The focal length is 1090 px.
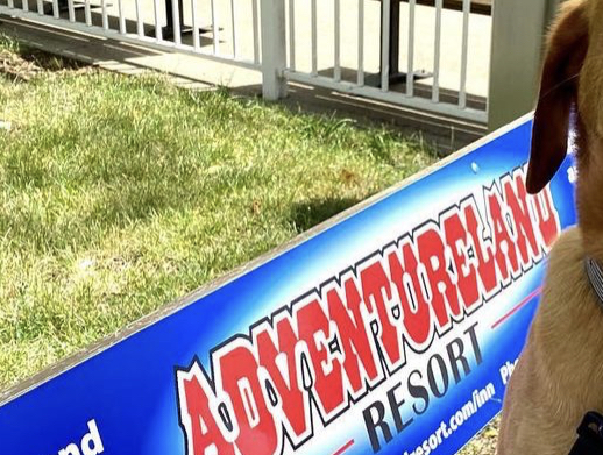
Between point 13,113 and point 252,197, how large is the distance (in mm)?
1713

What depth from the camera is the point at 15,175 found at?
4771 mm

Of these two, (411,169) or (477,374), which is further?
(411,169)

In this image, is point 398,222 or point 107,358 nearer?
point 107,358

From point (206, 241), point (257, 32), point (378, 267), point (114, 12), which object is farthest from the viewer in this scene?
point (114, 12)

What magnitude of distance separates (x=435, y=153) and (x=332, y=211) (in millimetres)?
981

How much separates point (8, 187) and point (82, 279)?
953mm

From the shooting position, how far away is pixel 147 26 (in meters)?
7.57

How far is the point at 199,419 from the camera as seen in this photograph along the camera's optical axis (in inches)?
74.0

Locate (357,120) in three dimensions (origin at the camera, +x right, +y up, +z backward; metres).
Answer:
(0.30, 0.57, -5.78)

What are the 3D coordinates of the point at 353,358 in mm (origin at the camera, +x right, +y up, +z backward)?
(110, -277, -2282)

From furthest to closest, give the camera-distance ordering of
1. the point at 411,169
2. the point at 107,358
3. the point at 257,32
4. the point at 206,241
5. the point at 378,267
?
1. the point at 257,32
2. the point at 411,169
3. the point at 206,241
4. the point at 378,267
5. the point at 107,358

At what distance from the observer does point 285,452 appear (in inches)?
82.2

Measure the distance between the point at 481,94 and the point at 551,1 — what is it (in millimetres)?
2415

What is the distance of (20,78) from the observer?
6382 mm

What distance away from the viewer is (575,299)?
179cm

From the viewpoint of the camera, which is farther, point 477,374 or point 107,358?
point 477,374

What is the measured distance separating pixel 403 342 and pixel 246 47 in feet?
16.0

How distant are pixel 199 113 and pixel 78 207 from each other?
1.39 metres

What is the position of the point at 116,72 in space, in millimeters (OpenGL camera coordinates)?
(-1096, 922, -6569)

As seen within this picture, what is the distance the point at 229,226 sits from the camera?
14.0ft

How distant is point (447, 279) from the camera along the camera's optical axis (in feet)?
8.53

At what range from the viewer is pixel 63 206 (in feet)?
14.6
